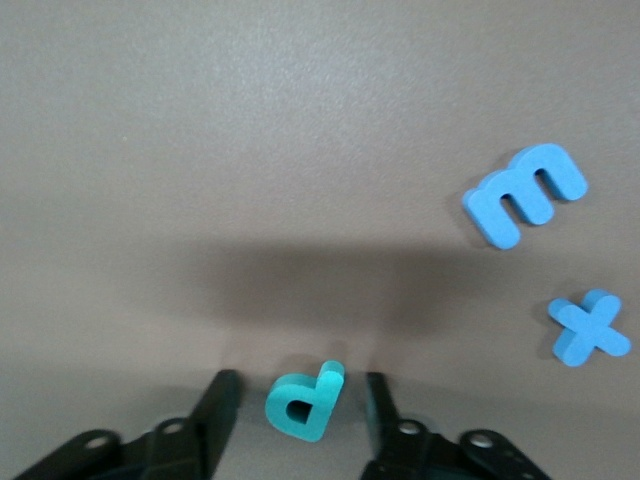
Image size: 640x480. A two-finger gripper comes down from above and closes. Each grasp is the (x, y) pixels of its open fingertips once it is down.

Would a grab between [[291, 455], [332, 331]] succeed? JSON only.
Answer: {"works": true}

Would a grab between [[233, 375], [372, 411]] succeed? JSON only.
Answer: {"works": true}

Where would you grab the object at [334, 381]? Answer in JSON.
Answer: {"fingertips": [[216, 357], [385, 436]]}

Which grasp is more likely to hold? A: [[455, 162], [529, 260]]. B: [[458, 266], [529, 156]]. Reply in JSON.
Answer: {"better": "A", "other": "finger_hits_object"}

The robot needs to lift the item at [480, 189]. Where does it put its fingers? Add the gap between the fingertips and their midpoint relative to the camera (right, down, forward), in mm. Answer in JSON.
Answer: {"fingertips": [[482, 139], [554, 244]], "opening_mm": 47, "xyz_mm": [69, -18, 136]}

